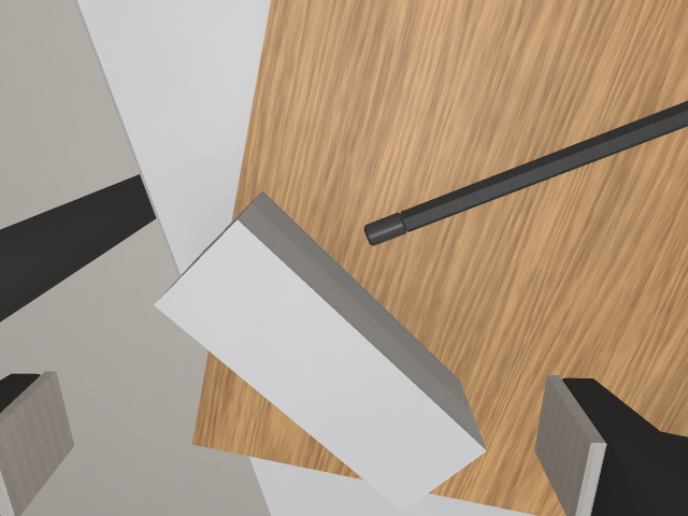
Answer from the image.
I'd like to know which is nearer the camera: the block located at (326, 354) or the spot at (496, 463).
The block located at (326, 354).

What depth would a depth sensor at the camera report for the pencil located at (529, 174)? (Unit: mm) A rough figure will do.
169 millimeters.

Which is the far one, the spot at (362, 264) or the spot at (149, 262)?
The spot at (149, 262).

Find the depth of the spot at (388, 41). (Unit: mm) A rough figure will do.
163 millimeters.

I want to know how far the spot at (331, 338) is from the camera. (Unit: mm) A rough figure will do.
152 millimeters.

